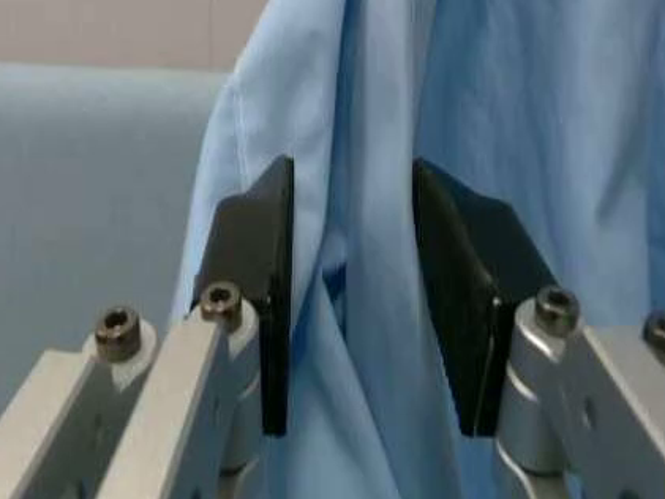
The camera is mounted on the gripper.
Depth reading at the spot at pixel x=316, y=204? Answer: Close to 14.4 cm.
How far away from the viewer does the spot at pixel x=131, y=24 sit? Answer: That's 53.3 cm.
Distance of the spot at pixel x=37, y=231 from the lens? Answer: Its depth is about 44.1 cm.
How far off is the spot at pixel x=154, y=135 from whoever took this picture? Answer: Maybe 44.2 cm.
Of the spot at pixel x=375, y=30 and the spot at pixel x=38, y=153, which one is farther from the camera? Answer: It's the spot at pixel x=38, y=153.
